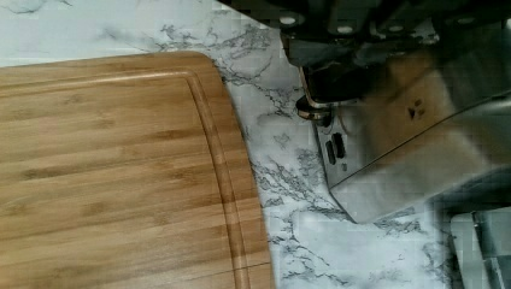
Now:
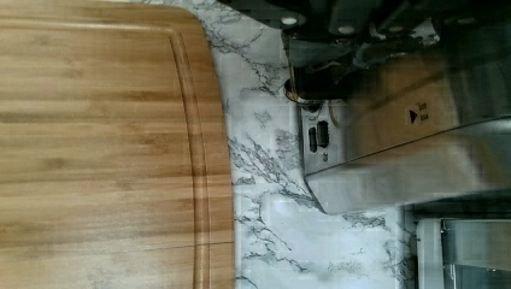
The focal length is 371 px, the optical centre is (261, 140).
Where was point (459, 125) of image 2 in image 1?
[455, 112]
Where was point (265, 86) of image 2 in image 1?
[280, 109]
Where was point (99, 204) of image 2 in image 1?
[140, 240]
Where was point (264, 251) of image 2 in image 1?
[302, 269]
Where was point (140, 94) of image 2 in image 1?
[166, 134]
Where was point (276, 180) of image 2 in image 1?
[303, 197]
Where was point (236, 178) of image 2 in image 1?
[265, 201]
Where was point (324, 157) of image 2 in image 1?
[344, 166]
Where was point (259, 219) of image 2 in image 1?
[293, 238]
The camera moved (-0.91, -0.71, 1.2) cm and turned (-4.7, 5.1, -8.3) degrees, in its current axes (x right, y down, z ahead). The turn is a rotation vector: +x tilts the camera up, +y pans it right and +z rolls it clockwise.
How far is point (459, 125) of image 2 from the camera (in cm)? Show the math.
Match in image 1: (455, 112)
Lens distortion: small
With the camera's turn undone = (455, 112) rotated by (4.7, -5.1, 8.3) degrees = (420, 108)
Shift in x = 420 - 459 = -39 px
Pixels from centre = 420 - 261 = 159 px
Depth = (focal length × move right - pixels from centre × move ahead) / shift = (371 × (-0.91) - 159 × 1.2) / (-39) = (-337.61 - 190.8) / (-39) = -528.41 / (-39) = 13.5 cm
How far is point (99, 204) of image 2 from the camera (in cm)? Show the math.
Match in image 1: (140, 240)
Lens distortion: small
With the camera's turn undone = (140, 240) rotated by (4.7, -5.1, 8.3) degrees = (93, 190)
Shift in y = 190 - 204 = -14 px
Pixels from centre = 190 - 140 = 50 px
Depth = (focal length × move down - pixels from centre × move ahead) / shift = (371 × (-0.71) - 50 × 1.2) / (-14) = (-263.41 - 60) / (-14) = -323.41 / (-14) = 23.1 cm
